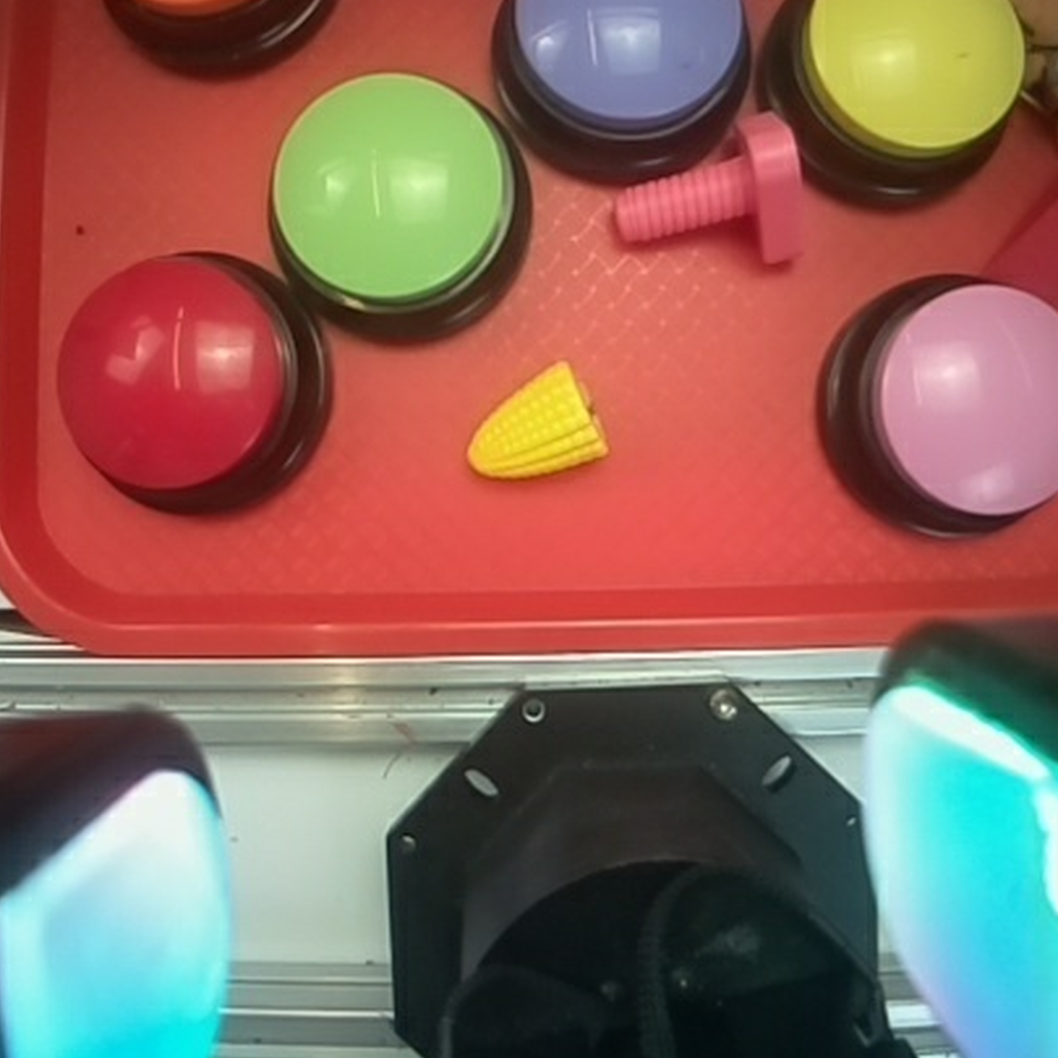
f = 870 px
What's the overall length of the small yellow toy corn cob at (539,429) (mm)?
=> 42 mm.
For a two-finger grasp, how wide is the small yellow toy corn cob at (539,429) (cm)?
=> 2.8 cm.
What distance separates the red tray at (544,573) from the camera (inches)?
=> 11.3 in.
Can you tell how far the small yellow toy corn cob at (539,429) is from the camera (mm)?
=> 268 mm.
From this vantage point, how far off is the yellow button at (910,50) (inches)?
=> 10.3 in.
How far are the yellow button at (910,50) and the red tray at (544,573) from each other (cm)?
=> 20.3 cm.
